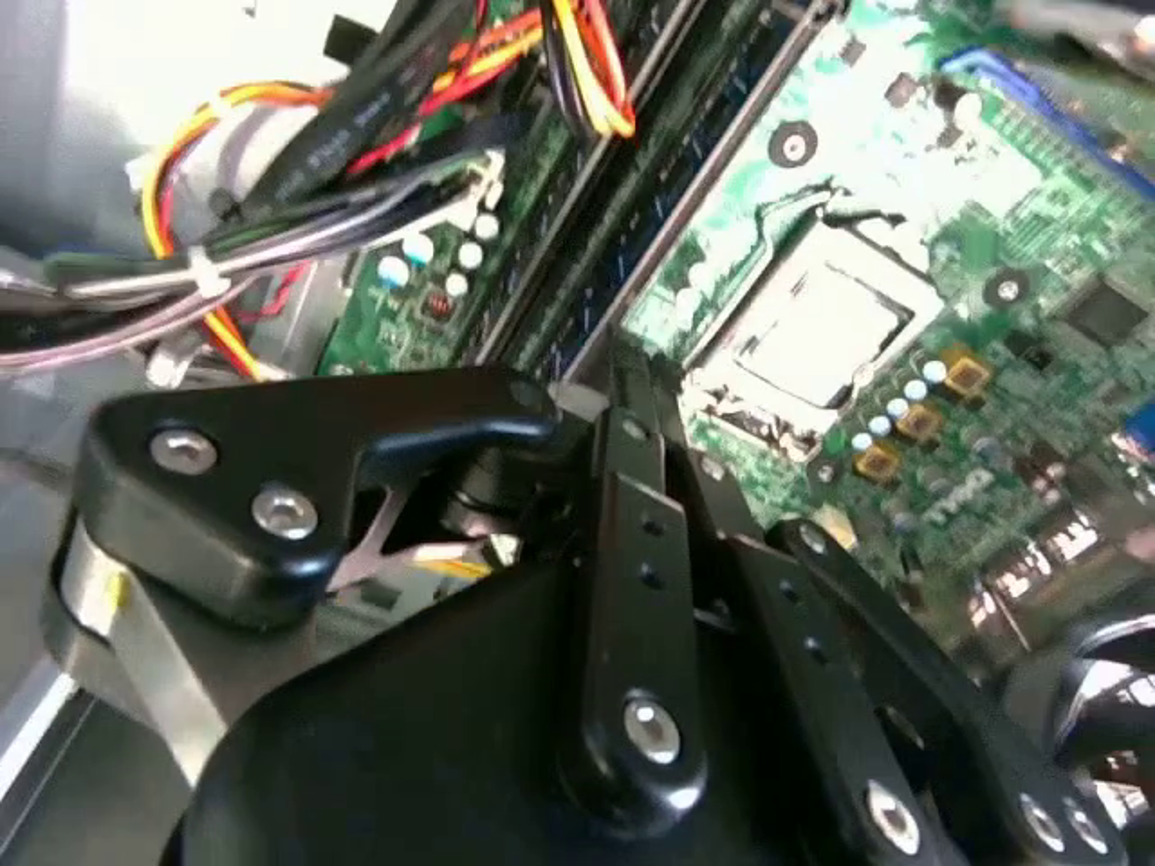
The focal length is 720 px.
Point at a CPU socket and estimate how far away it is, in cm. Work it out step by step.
Pixel: (836, 307)
Edges: (728, 419), (887, 251)
Apparent size = √((887 - 728)² + (419 - 251)²) = 231 px
Actual size ≈ 6.4 cm
Depth = focal length × actual size / apparent size = 720 × 6.4 / 231 = 19.9 cm
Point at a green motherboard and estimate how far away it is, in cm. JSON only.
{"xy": [899, 161], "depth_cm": 17.3}
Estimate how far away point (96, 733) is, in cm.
20.5
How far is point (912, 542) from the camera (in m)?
0.250
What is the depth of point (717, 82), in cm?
15.9
